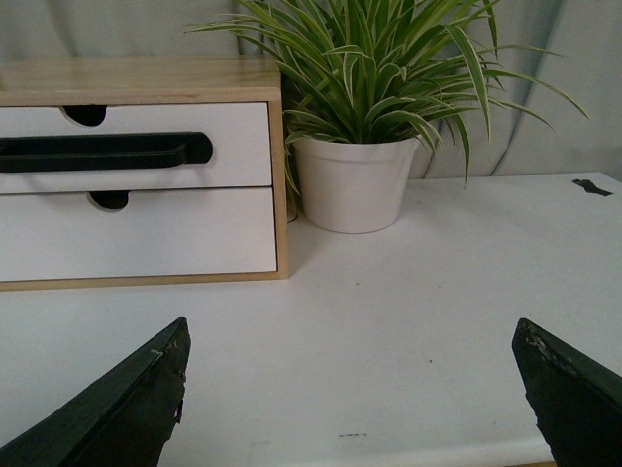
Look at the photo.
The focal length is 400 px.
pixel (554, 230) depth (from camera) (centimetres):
54.6
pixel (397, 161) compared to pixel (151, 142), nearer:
pixel (151, 142)
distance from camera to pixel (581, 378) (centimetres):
7.7
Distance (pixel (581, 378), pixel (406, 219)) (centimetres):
50.7
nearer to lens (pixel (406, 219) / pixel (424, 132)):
pixel (424, 132)
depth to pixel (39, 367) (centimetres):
34.6
